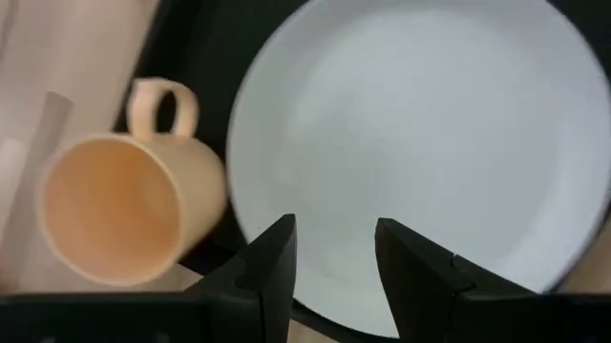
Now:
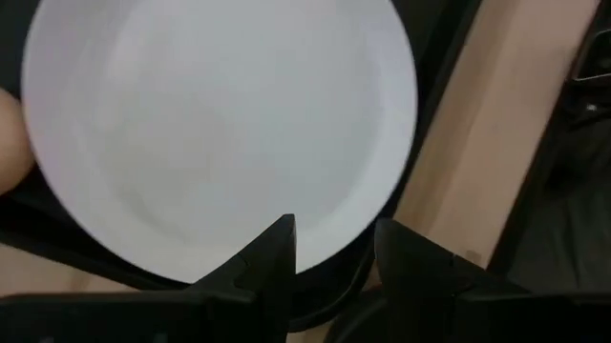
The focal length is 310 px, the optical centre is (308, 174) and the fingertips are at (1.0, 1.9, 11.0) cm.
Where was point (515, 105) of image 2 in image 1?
out of view
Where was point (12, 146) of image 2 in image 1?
[216, 195]
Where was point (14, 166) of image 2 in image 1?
[214, 213]
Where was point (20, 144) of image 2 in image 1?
[221, 194]
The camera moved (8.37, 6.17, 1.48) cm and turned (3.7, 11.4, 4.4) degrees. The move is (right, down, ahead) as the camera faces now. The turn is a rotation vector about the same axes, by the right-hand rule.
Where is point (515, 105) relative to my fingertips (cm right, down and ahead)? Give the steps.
Match in image 1: out of view, so can't triangulate
Estimated depth ≈ 28.1 cm
Right of the camera ≈ 19.0 cm
Down from the camera ≈ -6.3 cm
From the fingertips = (right, down, depth) - fingertips = (19.0, -6.3, 28.1) - (1.0, 1.9, 11.0) = (18.0, -8.2, 17.1) cm
Is that point where the fingertips would close? no
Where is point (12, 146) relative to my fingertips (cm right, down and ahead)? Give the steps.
Match in image 1: (216, 195)
Lens distortion: small
Corrected for the turn = (216, 195) rotated by (-3.7, -11.4, -4.4) degrees = (146, 228)
Disparity in x = 146 - 12 = 134 px
Pixels from centre = 146 - 308 = -162 px
Depth = (focal length * move right - pixels from centre * move ahead) / disparity = (310 * 8.37 - (-162) * 1.48) / 134 = (2594.7 - (-239.76)) / 134 = 2834.46 / 134 = 21.2 cm
Right of the camera ≈ -20.5 cm
Down from the camera ≈ -1.9 cm
From the fingertips = (right, down, depth) - fingertips = (-20.5, -1.9, 21.2) - (1.0, 1.9, 11.0) = (-21.5, -3.8, 10.2) cm
Is that point where the fingertips would close? no
